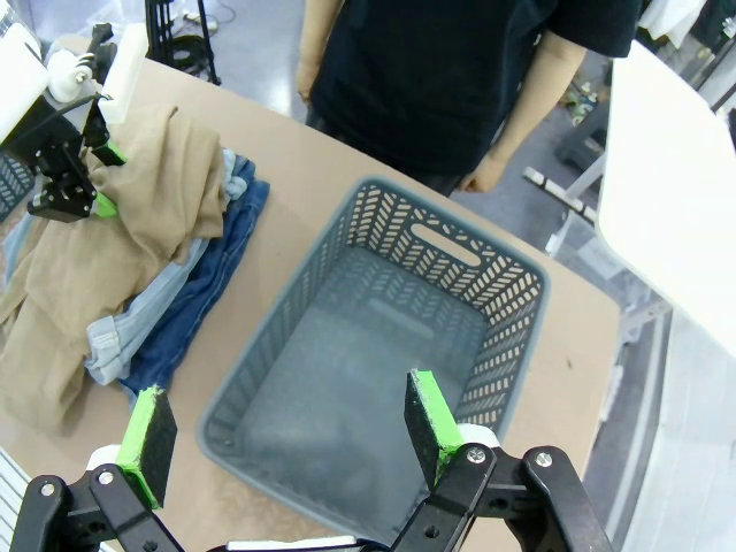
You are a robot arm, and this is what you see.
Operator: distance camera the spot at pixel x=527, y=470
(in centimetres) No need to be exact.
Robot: 8
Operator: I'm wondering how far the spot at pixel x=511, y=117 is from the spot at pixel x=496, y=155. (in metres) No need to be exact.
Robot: 0.08
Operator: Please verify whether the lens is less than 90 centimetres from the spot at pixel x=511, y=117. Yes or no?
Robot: Yes
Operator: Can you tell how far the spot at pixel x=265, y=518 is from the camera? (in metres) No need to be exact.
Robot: 0.38
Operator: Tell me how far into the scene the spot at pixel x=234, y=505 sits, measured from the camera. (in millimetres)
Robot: 376
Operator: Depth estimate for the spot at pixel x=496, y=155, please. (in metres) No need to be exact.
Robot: 0.66
